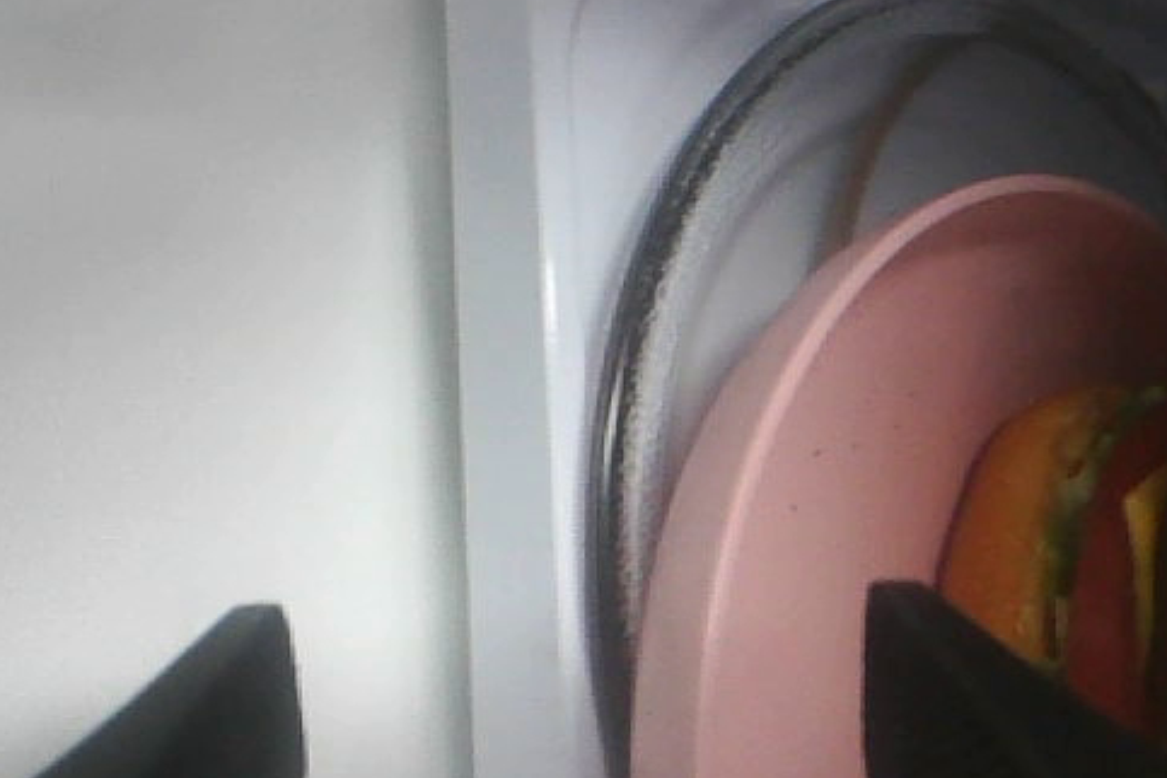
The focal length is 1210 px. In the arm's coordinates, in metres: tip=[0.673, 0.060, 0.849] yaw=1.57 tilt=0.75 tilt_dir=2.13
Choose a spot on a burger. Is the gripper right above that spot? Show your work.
Burger: pixel (1141, 540)
Going straight down, the gripper lands at: (157, 551)
Error right in the image ≈ 0.139 m
Error up in the image ≈ 0.001 m
Image right, in the arm's axes = (cos(yaw), sin(yaw)) = (cos(1.57), sin(1.57)) = (0.001, 1.000)
Image up, in the arm's axes = (-sin(yaw), cos(yaw)) = (-1.000, 0.001)
Move = error right × image right + error up × image up = 0.139 × (0.001, 1.000) + 0.001 × (-1.000, 0.001) = (-0.001, 0.139) m
Target = tip + move = (0.673, 0.060) + (-0.001, 0.139) = (0.672, 0.199) m
Distance to move = √((-0.001)² + 0.139²) = 0.139 m
Lined up (within 0.02 m)? 0.139 ≥ 0.02, so no
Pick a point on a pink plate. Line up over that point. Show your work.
Pink plate: pixel (1025, 286)
Going straight down, the gripper lands at: (157, 551)
Error right in the image ≈ 0.167 m
Error up in the image ≈ 0.049 m
Image right, in the arm's axes = (cos(yaw), sin(yaw)) = (cos(1.57), sin(1.57)) = (0.001, 1.000)
Image up, in the arm's axes = (-sin(yaw), cos(yaw)) = (-1.000, 0.001)
Move = error right × image right + error up × image up = 0.167 × (0.001, 1.000) + 0.049 × (-1.000, 0.001) = (-0.049, 0.167) m
Target = tip + move = (0.673, 0.060) + (-0.049, 0.167) = (0.624, 0.227) m
Distance to move = √((-0.049)² + 0.167²) = 0.174 m
Lined up before the move (within 0.02 m)? 0.174 ≥ 0.02, so no
